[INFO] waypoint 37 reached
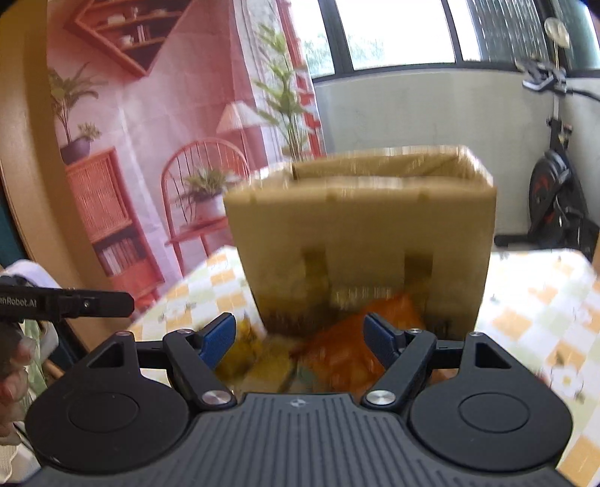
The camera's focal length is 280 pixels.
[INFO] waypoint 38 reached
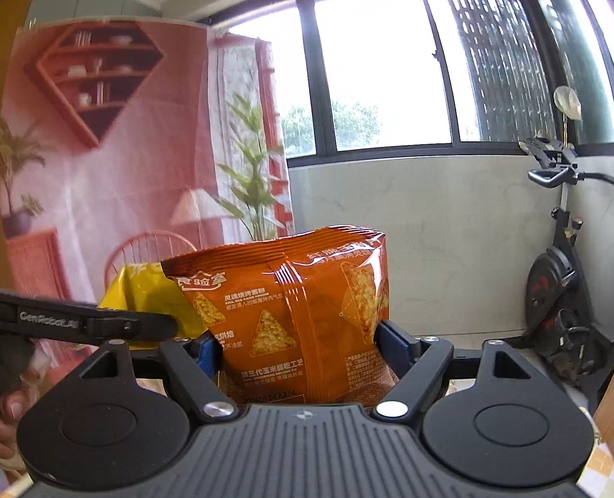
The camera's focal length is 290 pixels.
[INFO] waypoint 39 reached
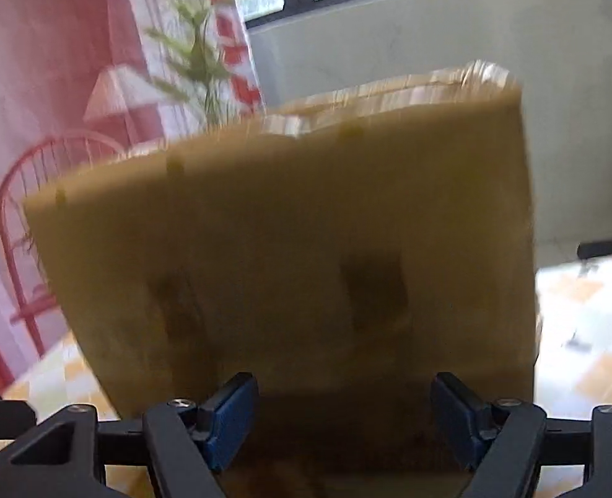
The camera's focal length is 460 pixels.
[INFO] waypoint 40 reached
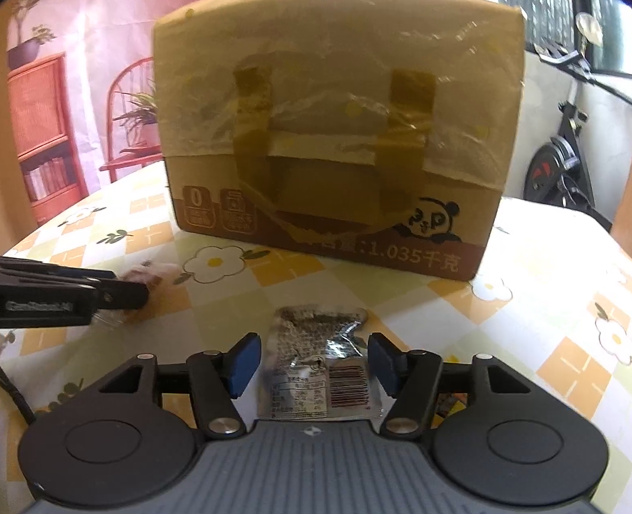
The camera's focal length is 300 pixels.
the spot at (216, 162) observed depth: 234 mm
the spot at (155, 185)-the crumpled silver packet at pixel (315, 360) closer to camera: the crumpled silver packet at pixel (315, 360)
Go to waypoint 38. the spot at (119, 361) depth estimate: 70 mm
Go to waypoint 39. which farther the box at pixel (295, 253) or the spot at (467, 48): the spot at (467, 48)
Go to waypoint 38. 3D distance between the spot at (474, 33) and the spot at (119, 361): 2023 mm
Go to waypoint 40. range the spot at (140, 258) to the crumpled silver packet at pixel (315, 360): 199 mm
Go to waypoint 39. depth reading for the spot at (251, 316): 233 mm
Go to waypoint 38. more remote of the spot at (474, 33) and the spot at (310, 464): the spot at (474, 33)
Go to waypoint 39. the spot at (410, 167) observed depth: 181 mm
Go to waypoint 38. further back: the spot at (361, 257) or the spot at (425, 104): the spot at (425, 104)
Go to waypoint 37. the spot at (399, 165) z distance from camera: 386 mm
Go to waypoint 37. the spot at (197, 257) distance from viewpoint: 1125 mm
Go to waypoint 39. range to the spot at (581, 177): 1440 mm
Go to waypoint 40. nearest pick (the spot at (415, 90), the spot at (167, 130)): the spot at (415, 90)
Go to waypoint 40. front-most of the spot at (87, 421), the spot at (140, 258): the spot at (87, 421)
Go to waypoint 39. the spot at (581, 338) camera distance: 321 mm
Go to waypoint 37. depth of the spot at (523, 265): 401 mm
